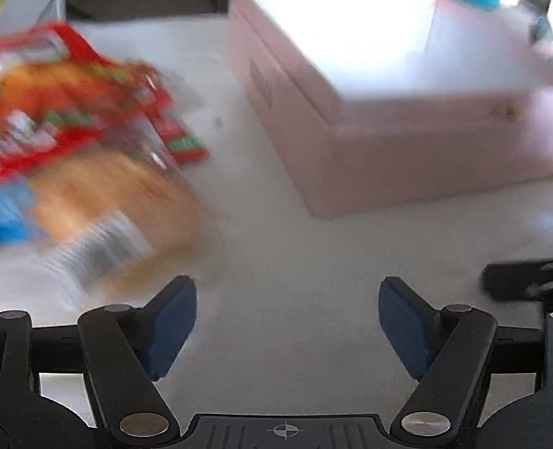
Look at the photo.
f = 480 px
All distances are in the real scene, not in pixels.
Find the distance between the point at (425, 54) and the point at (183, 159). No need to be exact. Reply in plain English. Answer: roughly 263 millimeters
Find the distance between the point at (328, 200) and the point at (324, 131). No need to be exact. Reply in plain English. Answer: roughly 36 millimeters
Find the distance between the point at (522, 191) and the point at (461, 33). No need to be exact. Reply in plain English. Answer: roughly 162 millimeters
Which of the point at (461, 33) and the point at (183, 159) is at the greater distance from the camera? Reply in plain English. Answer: I'd go with the point at (461, 33).
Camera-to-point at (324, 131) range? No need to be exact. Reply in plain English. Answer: Around 210 millimeters.
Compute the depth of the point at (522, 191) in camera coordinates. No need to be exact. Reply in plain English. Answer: I'd estimate 272 millimeters.
